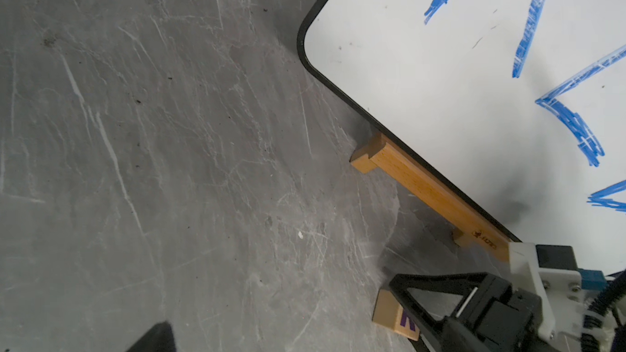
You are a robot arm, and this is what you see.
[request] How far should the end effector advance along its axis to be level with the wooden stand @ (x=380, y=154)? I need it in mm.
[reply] 162 millimeters
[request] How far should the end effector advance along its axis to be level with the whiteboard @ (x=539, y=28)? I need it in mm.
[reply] 146 millimeters
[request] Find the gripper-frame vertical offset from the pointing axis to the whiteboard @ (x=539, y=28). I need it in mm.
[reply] Up 73 millimeters
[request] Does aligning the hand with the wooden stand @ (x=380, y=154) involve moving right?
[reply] Yes
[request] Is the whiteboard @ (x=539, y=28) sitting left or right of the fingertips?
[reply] Right
